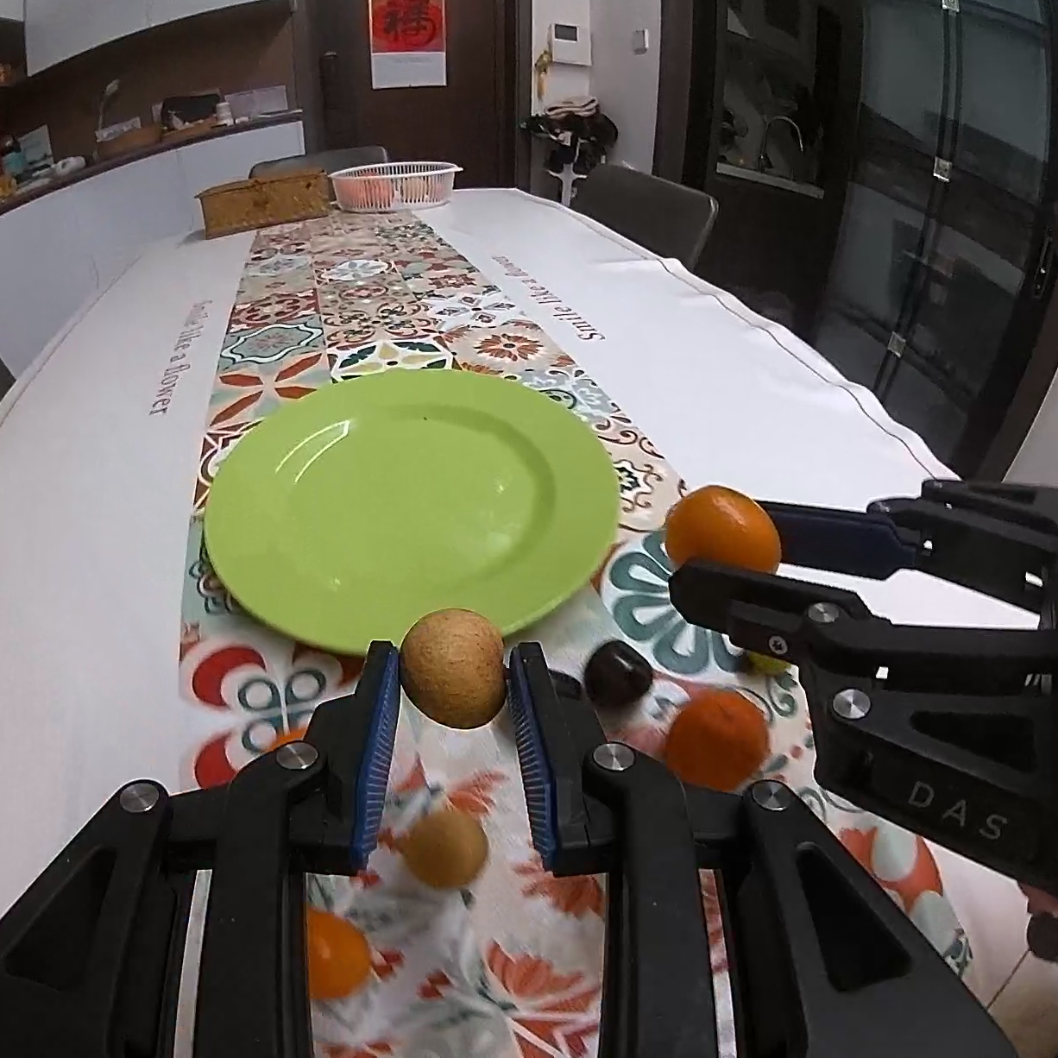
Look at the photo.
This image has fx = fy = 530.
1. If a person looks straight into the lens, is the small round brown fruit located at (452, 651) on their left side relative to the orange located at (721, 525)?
No.
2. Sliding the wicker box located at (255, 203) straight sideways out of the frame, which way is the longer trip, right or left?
Right.
